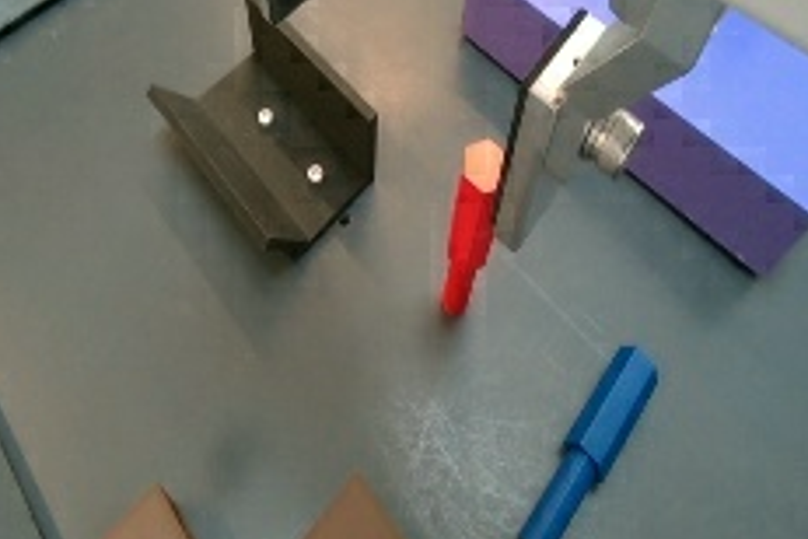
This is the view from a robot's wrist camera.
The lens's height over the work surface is 29.1 cm.
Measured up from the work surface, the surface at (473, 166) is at 9.9 cm.
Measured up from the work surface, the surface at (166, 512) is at 3.0 cm.
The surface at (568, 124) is 20.4 cm above the work surface.
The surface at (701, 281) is 0.0 cm above the work surface.
